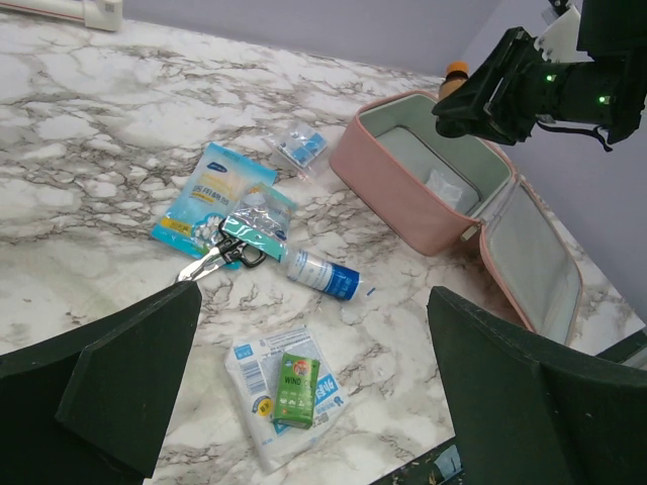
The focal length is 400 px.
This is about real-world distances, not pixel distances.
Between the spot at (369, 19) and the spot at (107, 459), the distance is 88.3 cm.
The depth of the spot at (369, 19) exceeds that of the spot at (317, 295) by 34.6 cm.
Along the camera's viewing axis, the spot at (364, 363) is 42.3 cm out.
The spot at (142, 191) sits 43.4 cm from the camera.
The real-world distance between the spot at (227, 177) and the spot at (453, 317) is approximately 41.0 cm.
